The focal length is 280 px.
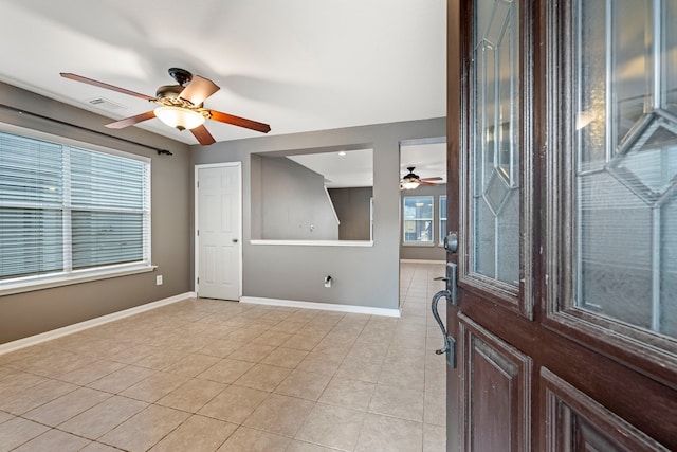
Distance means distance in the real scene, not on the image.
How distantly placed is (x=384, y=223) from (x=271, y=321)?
6.09 feet

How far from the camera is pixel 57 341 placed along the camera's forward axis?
279 centimetres

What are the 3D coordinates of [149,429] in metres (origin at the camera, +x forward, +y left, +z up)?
(1.61, 1.09, -1.17)

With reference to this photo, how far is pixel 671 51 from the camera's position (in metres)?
0.34

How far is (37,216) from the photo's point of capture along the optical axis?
9.25 feet

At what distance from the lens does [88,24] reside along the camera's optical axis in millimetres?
1841

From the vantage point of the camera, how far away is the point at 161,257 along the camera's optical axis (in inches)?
160

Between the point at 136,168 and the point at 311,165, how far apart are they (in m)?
3.36

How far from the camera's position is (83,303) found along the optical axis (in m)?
3.13

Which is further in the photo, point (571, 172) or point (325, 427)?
point (325, 427)

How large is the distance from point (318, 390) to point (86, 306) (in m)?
2.95

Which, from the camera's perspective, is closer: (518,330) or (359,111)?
(518,330)

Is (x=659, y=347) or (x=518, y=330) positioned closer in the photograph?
(x=659, y=347)

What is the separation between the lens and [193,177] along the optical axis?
4.49 meters

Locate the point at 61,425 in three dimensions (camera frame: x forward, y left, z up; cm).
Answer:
(164, 162, -116)

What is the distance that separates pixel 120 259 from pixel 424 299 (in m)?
4.33

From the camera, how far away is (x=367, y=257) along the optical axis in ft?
12.2

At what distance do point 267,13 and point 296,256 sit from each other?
2913mm

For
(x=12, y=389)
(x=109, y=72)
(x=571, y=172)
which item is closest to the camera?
(x=571, y=172)

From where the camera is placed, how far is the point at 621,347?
364 mm

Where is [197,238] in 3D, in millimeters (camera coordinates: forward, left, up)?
(4469, 2250, -202)

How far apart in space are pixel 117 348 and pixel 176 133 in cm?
285

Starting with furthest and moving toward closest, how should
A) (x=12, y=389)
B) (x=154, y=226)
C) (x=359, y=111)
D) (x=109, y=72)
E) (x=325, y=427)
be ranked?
(x=154, y=226), (x=359, y=111), (x=109, y=72), (x=12, y=389), (x=325, y=427)
